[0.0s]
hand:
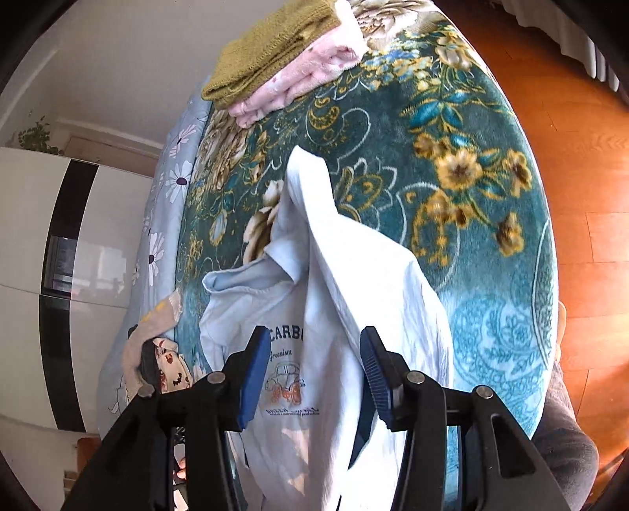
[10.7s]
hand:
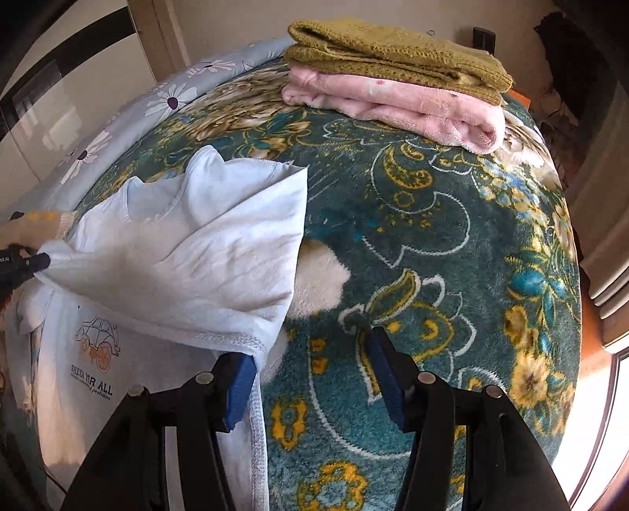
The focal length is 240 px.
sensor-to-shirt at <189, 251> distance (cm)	16.1
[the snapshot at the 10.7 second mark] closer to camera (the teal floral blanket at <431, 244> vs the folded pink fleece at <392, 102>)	teal floral blanket
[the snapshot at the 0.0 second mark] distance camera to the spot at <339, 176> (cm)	24.1
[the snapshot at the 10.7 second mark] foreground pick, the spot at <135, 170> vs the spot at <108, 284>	spot at <108, 284>
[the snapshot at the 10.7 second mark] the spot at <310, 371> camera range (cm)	12.0
